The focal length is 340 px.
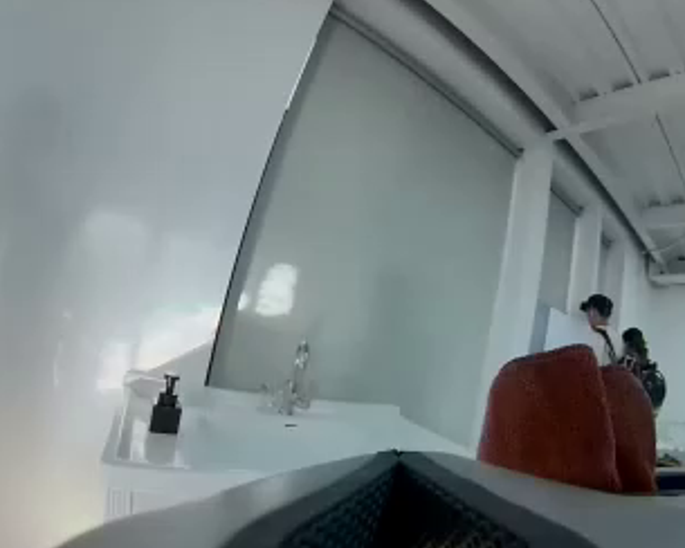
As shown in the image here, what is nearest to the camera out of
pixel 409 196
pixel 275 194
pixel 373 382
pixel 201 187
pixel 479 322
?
pixel 201 187

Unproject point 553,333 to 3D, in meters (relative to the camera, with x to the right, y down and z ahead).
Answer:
(1.706, 0.479, 2.392)

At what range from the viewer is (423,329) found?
1.74 metres

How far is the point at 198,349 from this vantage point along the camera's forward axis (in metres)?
1.06

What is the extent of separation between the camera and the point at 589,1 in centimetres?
127.0

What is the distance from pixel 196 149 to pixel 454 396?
1.79m

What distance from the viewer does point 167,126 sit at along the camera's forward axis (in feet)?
3.41

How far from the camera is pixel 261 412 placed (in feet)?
3.56

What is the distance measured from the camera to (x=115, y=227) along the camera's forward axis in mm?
958

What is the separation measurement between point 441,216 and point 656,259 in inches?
158.87

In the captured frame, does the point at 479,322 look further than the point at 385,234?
Yes

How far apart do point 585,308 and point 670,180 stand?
1.72m

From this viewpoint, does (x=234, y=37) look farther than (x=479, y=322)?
No

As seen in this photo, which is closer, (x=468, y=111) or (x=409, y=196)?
(x=409, y=196)

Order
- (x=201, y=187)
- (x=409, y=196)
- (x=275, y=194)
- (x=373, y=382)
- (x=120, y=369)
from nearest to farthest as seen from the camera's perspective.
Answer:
(x=120, y=369) → (x=201, y=187) → (x=275, y=194) → (x=373, y=382) → (x=409, y=196)

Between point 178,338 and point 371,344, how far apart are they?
86.2 centimetres

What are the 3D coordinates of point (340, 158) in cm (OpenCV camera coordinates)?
(-1.7, -53.6, 153.7)

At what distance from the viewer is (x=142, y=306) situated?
985 mm

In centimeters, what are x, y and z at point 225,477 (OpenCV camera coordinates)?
(-24.2, 39.8, 60.2)

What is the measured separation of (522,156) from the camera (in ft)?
7.50

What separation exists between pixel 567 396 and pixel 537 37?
241.1 centimetres

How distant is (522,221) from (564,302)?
1.05 meters

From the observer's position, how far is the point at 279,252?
4.518 feet
